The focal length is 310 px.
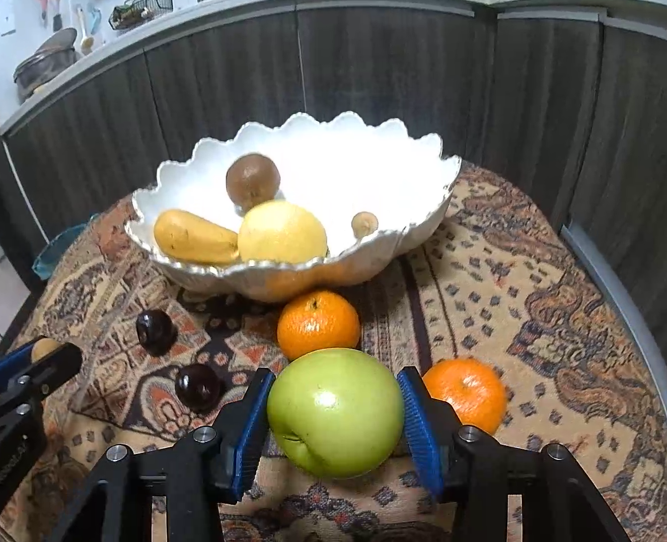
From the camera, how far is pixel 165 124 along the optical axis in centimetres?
68.0

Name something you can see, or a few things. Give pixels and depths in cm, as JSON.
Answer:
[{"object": "white scalloped bowl", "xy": [381, 244], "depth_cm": 15.8}, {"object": "orange", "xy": [318, 324], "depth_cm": 15.9}, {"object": "tablecloth", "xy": [532, 309], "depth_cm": 18.7}, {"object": "brown round fruit", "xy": [251, 179], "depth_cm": 27.3}]

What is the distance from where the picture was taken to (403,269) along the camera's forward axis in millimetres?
234

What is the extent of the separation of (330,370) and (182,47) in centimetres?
81.8

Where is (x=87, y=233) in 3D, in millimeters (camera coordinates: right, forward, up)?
(-336, 326, 58)

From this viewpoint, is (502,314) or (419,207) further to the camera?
(419,207)

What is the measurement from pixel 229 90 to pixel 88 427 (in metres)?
0.74

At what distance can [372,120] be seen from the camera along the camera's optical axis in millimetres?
679

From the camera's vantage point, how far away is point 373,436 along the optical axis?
0.09 metres

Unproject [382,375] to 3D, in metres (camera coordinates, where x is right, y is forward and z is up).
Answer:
(0.016, 0.098, -0.034)

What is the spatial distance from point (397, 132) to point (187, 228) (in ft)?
0.76

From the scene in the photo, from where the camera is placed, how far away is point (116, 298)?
22.8cm

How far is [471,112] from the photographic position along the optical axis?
63.2cm

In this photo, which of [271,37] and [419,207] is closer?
[419,207]

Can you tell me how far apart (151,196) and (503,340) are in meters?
0.31

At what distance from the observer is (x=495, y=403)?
11.4 centimetres

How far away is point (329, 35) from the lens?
0.54 metres

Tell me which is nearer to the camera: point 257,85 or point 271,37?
point 271,37
